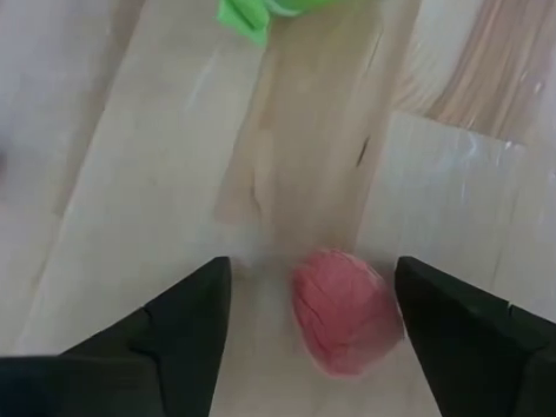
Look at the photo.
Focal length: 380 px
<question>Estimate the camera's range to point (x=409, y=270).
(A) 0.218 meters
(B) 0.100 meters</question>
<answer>B</answer>
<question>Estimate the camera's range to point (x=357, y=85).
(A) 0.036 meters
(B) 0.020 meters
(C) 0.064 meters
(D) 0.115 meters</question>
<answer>D</answer>
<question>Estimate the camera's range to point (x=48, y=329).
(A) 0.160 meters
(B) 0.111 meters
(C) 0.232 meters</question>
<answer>B</answer>
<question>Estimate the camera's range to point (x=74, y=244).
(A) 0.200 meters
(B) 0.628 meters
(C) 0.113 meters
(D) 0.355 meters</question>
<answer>C</answer>
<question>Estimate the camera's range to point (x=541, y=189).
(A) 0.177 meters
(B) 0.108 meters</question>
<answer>B</answer>
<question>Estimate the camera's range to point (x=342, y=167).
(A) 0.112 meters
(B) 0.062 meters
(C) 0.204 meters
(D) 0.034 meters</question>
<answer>A</answer>
